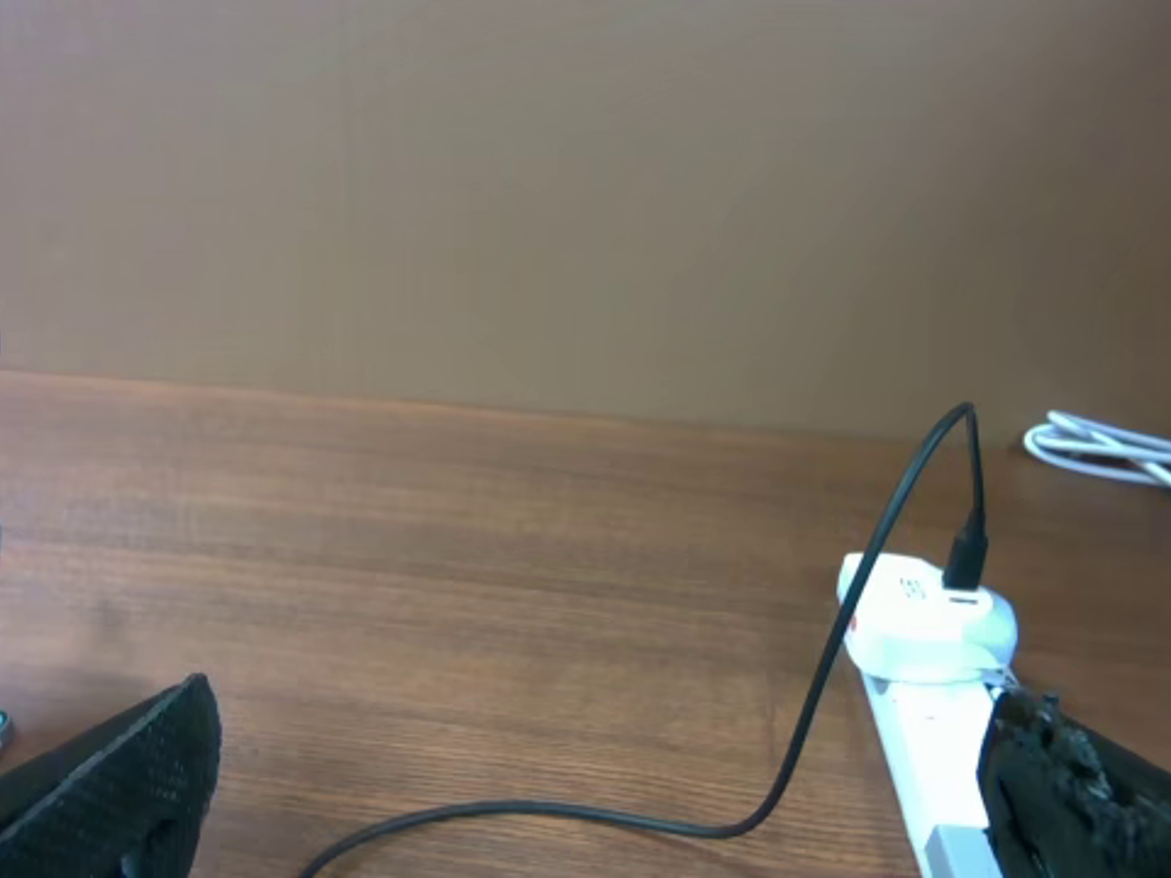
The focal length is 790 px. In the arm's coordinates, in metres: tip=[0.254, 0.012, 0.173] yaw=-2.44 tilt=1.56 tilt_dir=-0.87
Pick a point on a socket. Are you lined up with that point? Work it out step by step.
Socket: pixel (928, 657)
Where the gripper would land if lowered straight down: below the image
Gap right in the image ≈ 0.150 m
Gap up in the image ≈ 0.196 m
Image right, in the arm's axes = (cos(yaw), sin(yaw)) = (cos(-2.44), sin(-2.44)) = (-0.764, -0.645)
Image up, in the arm's axes = (-sin(yaw), cos(yaw)) = (0.645, -0.764)
Move = gap right × image right + gap up × image up = 0.150 × (-0.764, -0.645) + 0.196 × (0.645, -0.764) = (0.012, -0.246) m
New position = tip + move = (0.254, 0.012) + (0.012, -0.246) = (0.266, -0.234) m
Distance to move = √(0.012² + (-0.246)²) = 0.246 m
Lined up (within 0.02 m)? 0.246 ≥ 0.02, so no
